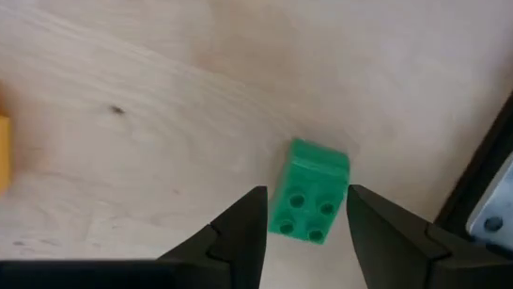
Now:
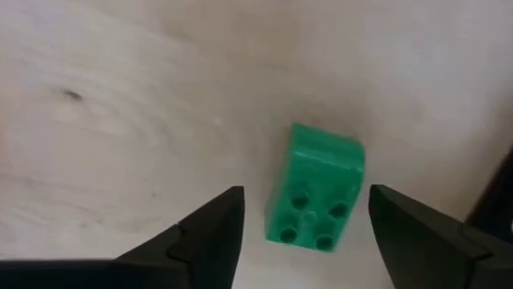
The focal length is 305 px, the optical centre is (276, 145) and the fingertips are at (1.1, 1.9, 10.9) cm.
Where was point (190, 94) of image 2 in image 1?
[213, 113]
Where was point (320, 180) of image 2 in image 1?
[314, 184]
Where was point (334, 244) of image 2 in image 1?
[323, 236]
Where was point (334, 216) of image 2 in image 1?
[324, 213]
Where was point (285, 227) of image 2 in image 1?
[284, 221]
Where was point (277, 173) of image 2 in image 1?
[277, 177]
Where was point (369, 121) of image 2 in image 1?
[354, 136]
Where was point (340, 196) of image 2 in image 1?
[329, 197]
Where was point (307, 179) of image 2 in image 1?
[303, 183]
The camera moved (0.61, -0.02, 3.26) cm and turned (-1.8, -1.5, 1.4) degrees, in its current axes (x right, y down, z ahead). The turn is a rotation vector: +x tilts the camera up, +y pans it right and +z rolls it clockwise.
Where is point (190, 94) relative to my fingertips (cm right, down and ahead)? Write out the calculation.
Same point in image 1: (213, 113)
Lens distortion: small
Corrected for the turn = (213, 113) rotated by (1.8, 1.5, -1.4) degrees = (220, 105)
Disparity in x = 220 − 190 = 30 px
Pixels from centre = 220 − 276 = -56 px
Depth = (focal length × move right − pixels from centre × move ahead) ÷ disparity = (305 × 0.61 − (-56) × 3.26) ÷ 30 = (186.05 − (-182.56)) ÷ 30 = 368.61 ÷ 30 = 12.3 cm
Right of the camera = (x − centre x) × depth ÷ focal length = (190 − 276) × 12.3 ÷ 305 = -3.5 cm
Down from the camera = (y − centre y) × depth ÷ focal length = (94 − 145) × 12.3 ÷ 305 = -2.1 cm
From the fingertips = (right, down, depth) − fingertips = (-3.5, -2.1, 12.3) − (1.1, 1.9, 10.9) = (-4.6, -4.0, 1.4) cm
Would the fingertips close on that exact spot? no
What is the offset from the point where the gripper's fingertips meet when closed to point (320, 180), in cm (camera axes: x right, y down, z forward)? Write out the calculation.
Same point in image 1: (314, 184)
Lens distortion: small
Corrected for the turn = (314, 184) rotated by (1.8, 1.5, -1.4) degrees = (323, 173)
Disparity in y = 173 − 180 = -7 px, too small to triangulate
Depth by eye ≈ 11.6 cm
Right of the camera = (x − centre x) × depth ÷ focal length = (320 − 276) × 11.6 ÷ 305 = 1.7 cm
Down from the camera = (y − centre y) × depth ÷ focal length = (180 − 145) × 11.6 ÷ 305 = 1.3 cm
From the fingertips = (right, down, depth) − fingertips = (1.7, 1.3, 11.6) − (1.1, 1.9, 10.9) = (0.6, -0.6, 0.7) cm
Would the fingertips close on that exact spot? maybe
